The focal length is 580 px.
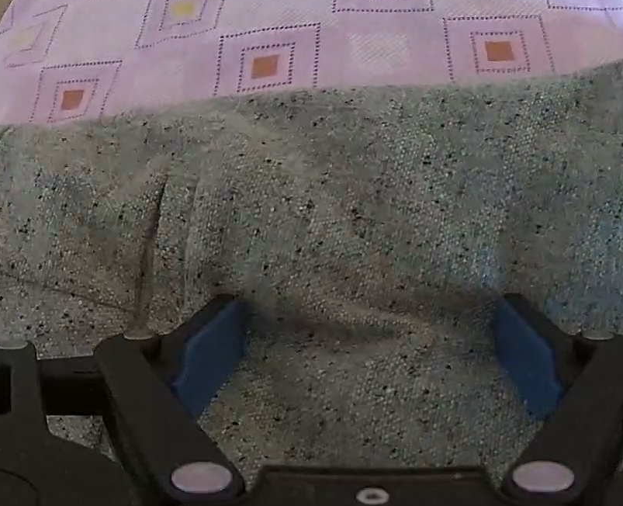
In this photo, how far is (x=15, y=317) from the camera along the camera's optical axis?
0.151m

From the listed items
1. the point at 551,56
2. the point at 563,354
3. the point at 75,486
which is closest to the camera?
the point at 75,486

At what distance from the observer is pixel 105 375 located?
90 millimetres

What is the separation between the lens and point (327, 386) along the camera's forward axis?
5.67 inches

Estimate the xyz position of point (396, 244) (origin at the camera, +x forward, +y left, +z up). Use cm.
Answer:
(14.6, -2.1, 0.2)

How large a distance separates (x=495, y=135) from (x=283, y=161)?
0.058 meters

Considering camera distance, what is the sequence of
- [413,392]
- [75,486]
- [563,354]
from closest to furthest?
[75,486] → [563,354] → [413,392]

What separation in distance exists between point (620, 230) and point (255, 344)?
0.100 metres

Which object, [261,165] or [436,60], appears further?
[436,60]

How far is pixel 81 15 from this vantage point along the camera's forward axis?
230mm

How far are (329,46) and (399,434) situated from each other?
0.137 metres

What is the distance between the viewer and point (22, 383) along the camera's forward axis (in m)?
0.084

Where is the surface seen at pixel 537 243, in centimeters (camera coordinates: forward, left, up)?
(14.2, -5.8, 0.2)

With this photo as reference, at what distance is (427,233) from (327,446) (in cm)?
5.9

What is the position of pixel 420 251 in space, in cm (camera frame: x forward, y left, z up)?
(14.5, -2.7, 0.0)

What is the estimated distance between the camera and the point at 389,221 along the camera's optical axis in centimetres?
14.7

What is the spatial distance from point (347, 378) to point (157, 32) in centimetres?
15.6

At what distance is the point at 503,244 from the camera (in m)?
0.143

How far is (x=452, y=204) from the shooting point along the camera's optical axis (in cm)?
14.7

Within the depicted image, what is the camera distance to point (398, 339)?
145 millimetres

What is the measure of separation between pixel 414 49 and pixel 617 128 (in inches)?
3.25

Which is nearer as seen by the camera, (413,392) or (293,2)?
(413,392)

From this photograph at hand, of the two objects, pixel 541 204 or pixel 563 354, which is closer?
pixel 563 354
